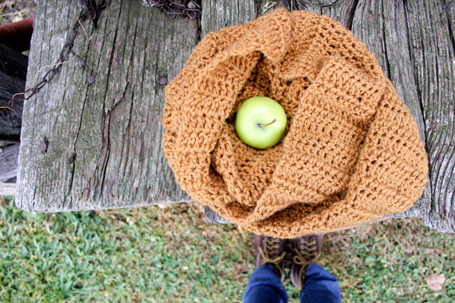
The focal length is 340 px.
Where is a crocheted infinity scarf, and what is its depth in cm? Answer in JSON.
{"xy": [319, 139], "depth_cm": 49.7}
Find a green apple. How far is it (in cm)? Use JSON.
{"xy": [260, 122], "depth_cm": 50.4}
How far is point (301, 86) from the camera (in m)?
0.522
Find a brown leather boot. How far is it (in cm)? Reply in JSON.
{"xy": [305, 256], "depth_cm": 94.8}
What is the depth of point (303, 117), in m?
0.500
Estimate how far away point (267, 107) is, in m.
0.513
